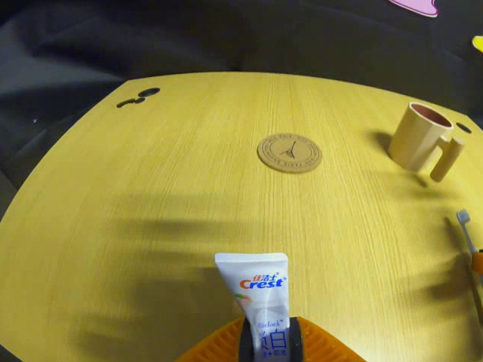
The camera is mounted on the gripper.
Question: Would you say the round coaster at column 290, row 152 is wider than 0.22 meters? Write 1 for yes and 0 for no.
Answer: 0

Question: Which has the larger distance to the camera, the round coaster at column 290, row 152 or the white toothpaste tube at column 253, row 271? Answer in a sentence.
Answer: Between the round coaster at column 290, row 152 and the white toothpaste tube at column 253, row 271, the one lying at greater depth is the round coaster.

Question: How much distance lies between the toothbrush at column 460, row 215 and the beige cup at column 423, row 132, point to point? In m, please. Answer in a sentence.
Answer: Between the toothbrush at column 460, row 215 and the beige cup at column 423, row 132, the distance is 0.142 meters.

Question: The round coaster at column 290, row 152 from the white toothpaste tube at column 253, row 271, distance? In m, please. Answer in a sentence.
Answer: The round coaster at column 290, row 152 and the white toothpaste tube at column 253, row 271 sit about 0.248 meters from each other.

Question: What's the distance to the toothbrush at column 460, row 215 from the camera position? In m, please. Answer in a sentence.
Answer: Looking through the camera, the toothbrush at column 460, row 215 is about 0.266 meters away.

Question: Give me the depth of the beige cup at column 423, row 132. In m, please. Answer in a sentence.
Answer: The estimated depth of the beige cup at column 423, row 132 from the camera is 0.273 meters.

